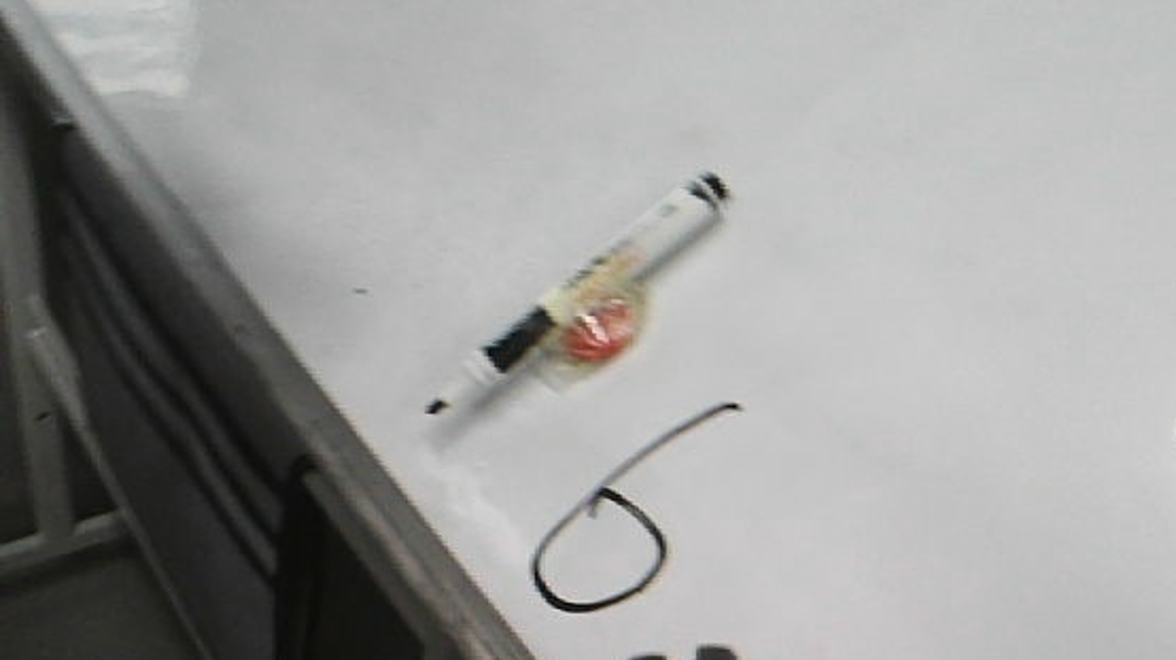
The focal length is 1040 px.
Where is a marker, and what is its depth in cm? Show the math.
Position in the image: (686, 213)
Opposite edges: (432, 413), (722, 184)
Span in pixels = √((722 − 432)² + (413 − 184)²) = 370 px
True span ≈ 14.5 cm
Distance from the camera = focal length × true span ÷ span in pixels = 1040 × 14.5 ÷ 370 = 40.8 cm
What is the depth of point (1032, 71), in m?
0.383
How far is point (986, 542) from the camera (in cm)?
33.4
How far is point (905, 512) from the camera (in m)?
0.346
